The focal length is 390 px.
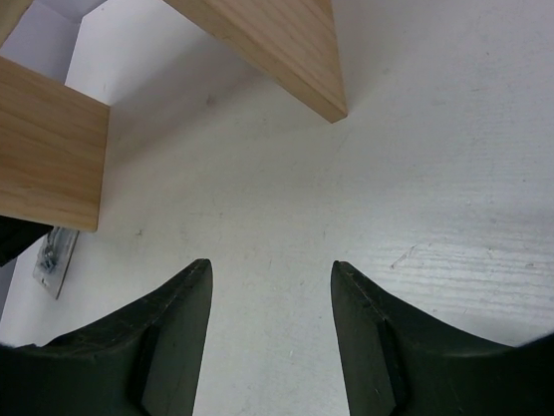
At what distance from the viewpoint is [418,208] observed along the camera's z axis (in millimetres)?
248

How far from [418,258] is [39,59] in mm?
820

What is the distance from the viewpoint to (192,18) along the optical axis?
20.5cm

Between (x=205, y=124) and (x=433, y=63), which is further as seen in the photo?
(x=205, y=124)

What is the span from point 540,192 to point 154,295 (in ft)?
0.666

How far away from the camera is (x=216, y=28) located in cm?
21.2

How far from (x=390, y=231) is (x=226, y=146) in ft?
0.641

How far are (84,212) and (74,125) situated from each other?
0.125 meters

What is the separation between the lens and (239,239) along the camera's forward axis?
34.4 centimetres

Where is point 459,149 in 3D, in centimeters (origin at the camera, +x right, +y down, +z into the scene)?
(11.1, -3.6, 24.0)

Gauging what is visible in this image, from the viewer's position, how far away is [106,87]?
2.037ft

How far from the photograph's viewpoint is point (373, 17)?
1.013ft

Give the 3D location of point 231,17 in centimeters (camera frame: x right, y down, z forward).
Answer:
(-2.4, -10.2, 21.1)

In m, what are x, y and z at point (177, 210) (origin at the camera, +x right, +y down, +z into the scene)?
(-0.105, 0.003, 0.414)

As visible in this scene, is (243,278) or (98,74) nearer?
(243,278)

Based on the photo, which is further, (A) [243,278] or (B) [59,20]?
(B) [59,20]

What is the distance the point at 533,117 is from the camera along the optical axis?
0.715 feet

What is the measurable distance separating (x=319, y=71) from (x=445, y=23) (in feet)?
0.295

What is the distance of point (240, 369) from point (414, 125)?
0.224 metres

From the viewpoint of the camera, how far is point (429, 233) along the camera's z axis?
24.0 centimetres

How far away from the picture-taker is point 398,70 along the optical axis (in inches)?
11.10

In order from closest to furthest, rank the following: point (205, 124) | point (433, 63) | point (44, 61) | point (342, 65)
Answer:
point (433, 63) < point (342, 65) < point (205, 124) < point (44, 61)

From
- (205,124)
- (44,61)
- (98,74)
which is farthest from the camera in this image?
(44,61)
